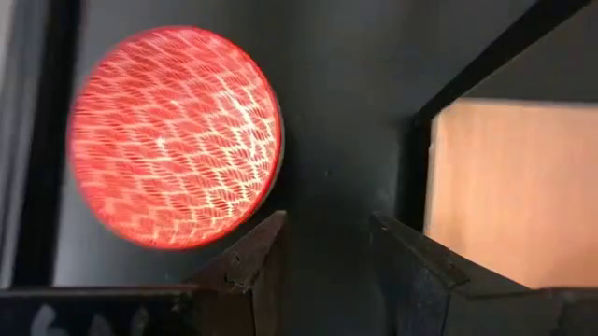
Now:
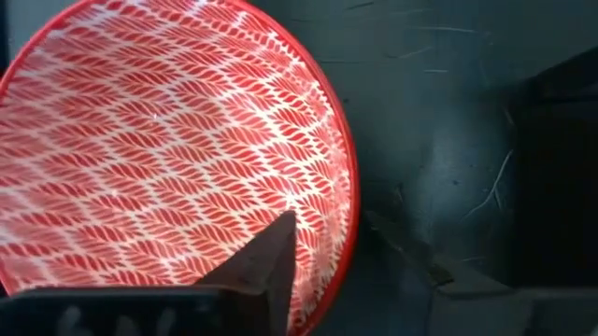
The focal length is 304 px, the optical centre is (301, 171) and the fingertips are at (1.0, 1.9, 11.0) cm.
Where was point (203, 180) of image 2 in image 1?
[197, 145]
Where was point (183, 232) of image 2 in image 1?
[179, 178]
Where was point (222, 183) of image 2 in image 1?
[210, 149]
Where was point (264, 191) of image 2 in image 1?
[236, 158]
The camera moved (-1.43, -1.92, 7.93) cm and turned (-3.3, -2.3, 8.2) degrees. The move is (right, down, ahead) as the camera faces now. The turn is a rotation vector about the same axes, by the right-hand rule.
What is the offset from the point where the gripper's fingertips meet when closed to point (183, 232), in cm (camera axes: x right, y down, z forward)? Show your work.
Same point in image 1: (179, 178)
Lens distortion: small
Without the rotation = (179, 178) rotated by (3.3, 2.3, -8.2) degrees = (194, 177)
Shift in y = 177 - 232 = -55 px
Pixels from centre = 177 - 171 = 6 px
Depth = (focal length × move down - pixels from centre × move ahead) / shift = (304 × (-1.92) - 6 × 7.93) / (-55) = (-583.68 - 47.58) / (-55) = -631.26 / (-55) = 11.5 cm
Right of the camera = (x - centre x) × depth / focal length = (183 - 301) × 11.5 / 304 = -4.5 cm
Down from the camera = (y - centre y) × depth / focal length = (232 - 171) × 11.5 / 304 = 2.3 cm
Offset = (right, down, depth) - fingertips = (-4.5, 2.3, 11.5) - (1.0, 1.9, 11.0) = (-5.5, 0.4, 0.5) cm
If I closed now, would that point be between the fingertips? no
